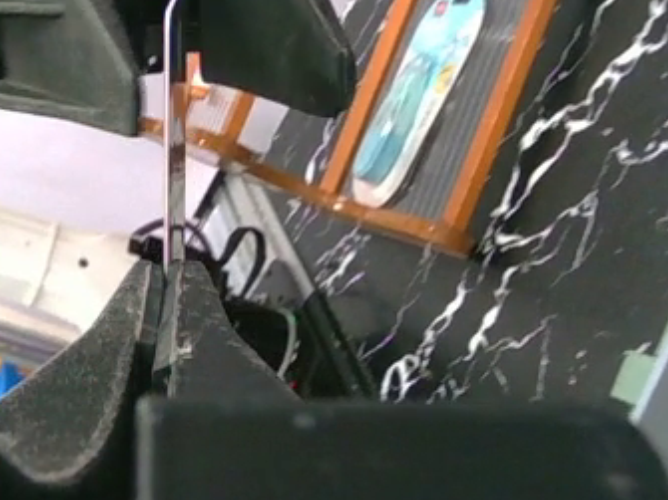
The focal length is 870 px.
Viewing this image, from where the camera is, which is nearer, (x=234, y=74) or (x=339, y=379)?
(x=234, y=74)

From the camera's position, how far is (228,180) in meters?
0.925

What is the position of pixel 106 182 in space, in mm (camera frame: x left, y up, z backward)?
(241, 71, -890)

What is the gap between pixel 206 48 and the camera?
23.5cm

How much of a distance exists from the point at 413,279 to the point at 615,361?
0.175 metres

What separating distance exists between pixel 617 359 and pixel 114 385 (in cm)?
36.5

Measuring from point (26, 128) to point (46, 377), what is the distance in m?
0.805

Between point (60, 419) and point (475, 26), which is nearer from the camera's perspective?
point (60, 419)

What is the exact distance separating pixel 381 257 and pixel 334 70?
0.429m

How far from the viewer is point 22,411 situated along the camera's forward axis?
0.262ft

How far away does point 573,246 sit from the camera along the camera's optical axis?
463 millimetres

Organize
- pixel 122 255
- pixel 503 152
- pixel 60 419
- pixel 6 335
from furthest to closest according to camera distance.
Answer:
pixel 6 335 > pixel 122 255 > pixel 503 152 > pixel 60 419

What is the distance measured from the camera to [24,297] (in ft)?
1.810

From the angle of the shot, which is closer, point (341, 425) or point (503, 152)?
point (341, 425)

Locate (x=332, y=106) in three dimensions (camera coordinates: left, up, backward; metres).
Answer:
(0.001, 0.032, -0.193)

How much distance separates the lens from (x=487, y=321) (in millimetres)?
500

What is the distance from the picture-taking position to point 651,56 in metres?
0.463

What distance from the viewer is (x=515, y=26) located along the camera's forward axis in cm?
54.1

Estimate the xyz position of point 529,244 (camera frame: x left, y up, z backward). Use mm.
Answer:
(-104, 4, -493)

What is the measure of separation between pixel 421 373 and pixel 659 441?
0.181 m

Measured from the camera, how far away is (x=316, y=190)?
0.595 metres

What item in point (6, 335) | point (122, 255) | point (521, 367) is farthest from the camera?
point (6, 335)

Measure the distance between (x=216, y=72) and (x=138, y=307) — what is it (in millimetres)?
133
